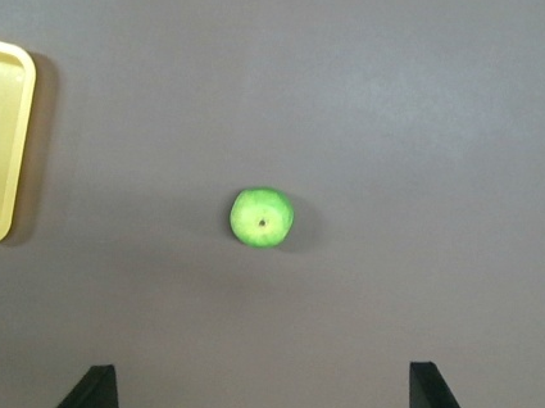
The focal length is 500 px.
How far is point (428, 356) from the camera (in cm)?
67.4
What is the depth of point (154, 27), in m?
0.645
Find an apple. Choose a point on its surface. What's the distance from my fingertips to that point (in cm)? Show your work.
Where the fingertips would meet: pixel (263, 372), depth ≈ 16.4 cm
Apple: pixel (263, 209), depth ≈ 59.9 cm
Forward = object depth − fingertip depth = 59.9 − 16.4 = 43.5 cm
Right of the fingertips ≈ -2.9 cm
Down from the fingertips ≈ -3.8 cm
Distance = √(forward² + right² + down²) = √(43.5² + (-2.9)² + (-3.8)²) = 43.8 cm
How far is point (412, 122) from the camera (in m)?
0.644
